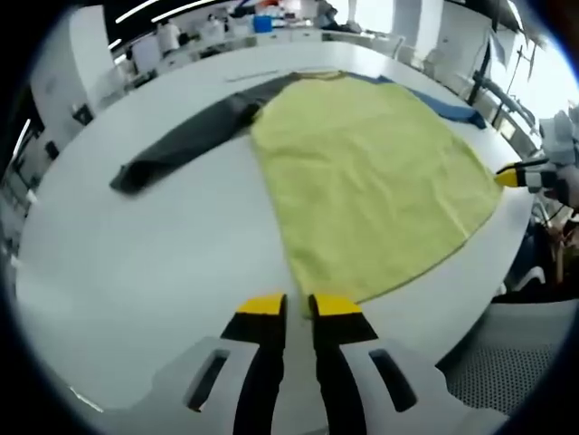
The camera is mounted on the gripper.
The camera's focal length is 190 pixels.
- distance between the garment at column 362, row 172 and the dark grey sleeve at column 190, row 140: 8.6 inches.
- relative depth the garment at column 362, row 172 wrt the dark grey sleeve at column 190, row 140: -1.4 inches.
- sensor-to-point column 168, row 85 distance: 17.2 inches.
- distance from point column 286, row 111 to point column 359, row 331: 10.5 inches.
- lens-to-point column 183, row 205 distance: 6.5 inches.
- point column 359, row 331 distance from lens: 2.8 inches.
